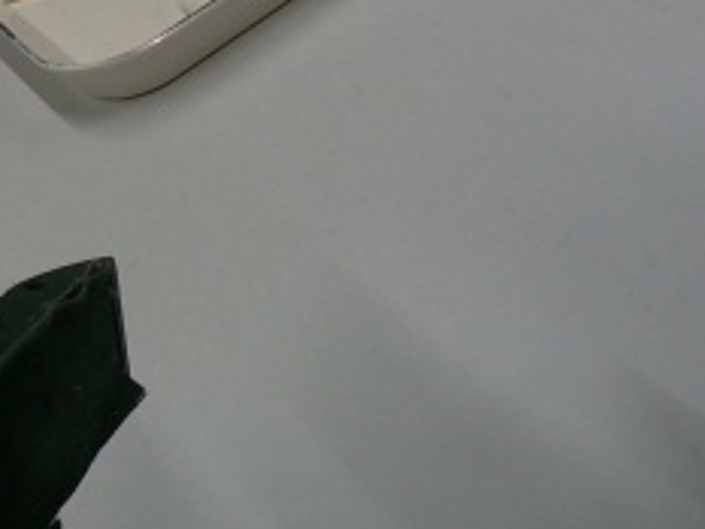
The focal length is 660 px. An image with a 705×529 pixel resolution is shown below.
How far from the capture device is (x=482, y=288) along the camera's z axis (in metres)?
0.140

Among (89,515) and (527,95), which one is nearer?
(89,515)

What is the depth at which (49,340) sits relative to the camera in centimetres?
7.2

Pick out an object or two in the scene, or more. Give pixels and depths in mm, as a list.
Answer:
- tray (198, 52): 209 mm

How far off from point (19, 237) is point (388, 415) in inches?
4.66

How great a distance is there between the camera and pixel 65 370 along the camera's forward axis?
0.247 feet

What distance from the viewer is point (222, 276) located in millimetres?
159

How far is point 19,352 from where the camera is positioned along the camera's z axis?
0.068 metres

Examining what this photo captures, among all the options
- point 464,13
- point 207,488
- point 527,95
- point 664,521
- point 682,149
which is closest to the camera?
point 664,521

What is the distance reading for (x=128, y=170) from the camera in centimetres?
19.0

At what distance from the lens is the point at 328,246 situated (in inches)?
6.17

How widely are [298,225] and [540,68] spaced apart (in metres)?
0.080

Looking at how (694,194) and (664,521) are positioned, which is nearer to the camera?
(664,521)

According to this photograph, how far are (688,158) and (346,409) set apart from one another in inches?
3.79

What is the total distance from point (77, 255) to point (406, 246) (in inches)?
3.44

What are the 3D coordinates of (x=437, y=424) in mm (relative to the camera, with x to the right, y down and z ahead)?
(16, 30, 125)

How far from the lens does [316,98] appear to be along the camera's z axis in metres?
0.191

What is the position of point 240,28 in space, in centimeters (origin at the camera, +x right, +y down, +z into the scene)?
(-3.7, -7.8, 21.6)
